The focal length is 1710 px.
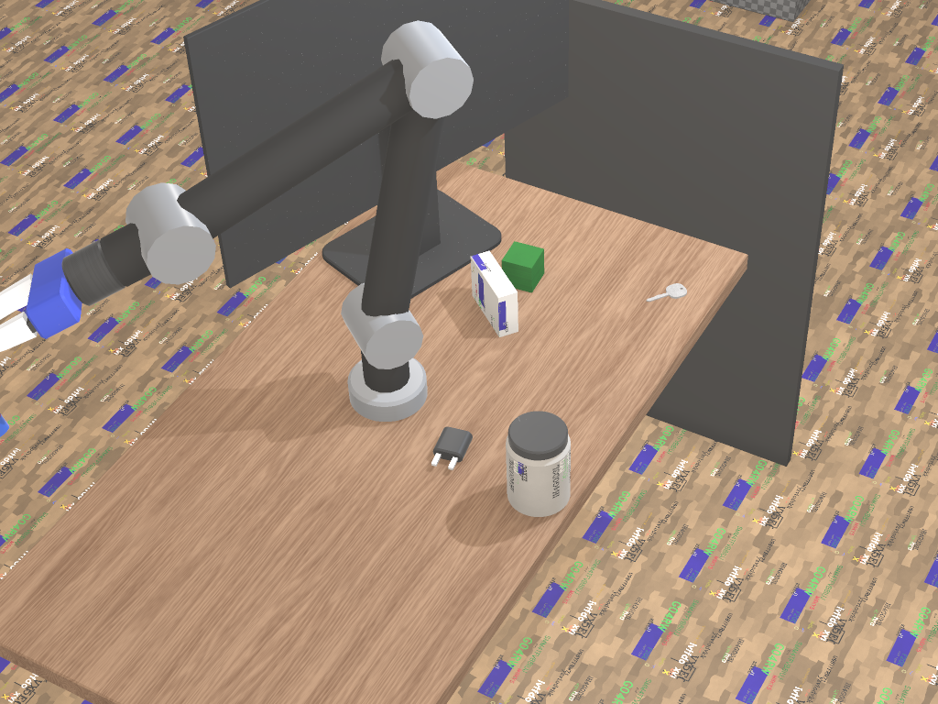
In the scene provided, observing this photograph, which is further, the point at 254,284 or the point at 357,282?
the point at 254,284

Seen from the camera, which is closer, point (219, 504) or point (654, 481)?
point (219, 504)

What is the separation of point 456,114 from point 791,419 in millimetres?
957

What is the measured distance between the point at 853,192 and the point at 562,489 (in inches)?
70.97

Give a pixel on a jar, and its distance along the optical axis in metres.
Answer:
(538, 464), 2.000 metres

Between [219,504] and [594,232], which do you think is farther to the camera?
[594,232]

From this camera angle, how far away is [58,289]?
1.83m

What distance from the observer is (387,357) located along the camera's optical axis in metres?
2.12

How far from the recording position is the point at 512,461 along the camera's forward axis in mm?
2017

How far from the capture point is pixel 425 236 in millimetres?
2407

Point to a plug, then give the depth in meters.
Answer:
[452, 445], 2.136 meters

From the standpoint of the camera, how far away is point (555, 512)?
2.06m

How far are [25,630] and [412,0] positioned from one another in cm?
91.2

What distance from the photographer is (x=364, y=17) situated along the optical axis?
2.15 m

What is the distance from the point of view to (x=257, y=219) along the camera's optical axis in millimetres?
2198

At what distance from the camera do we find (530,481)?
6.627 ft

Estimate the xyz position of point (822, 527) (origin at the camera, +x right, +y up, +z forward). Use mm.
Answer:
(609, -302, 2956)

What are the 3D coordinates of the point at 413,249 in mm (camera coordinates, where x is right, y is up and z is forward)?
(-66, 122, 2050)

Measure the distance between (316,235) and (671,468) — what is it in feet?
3.38
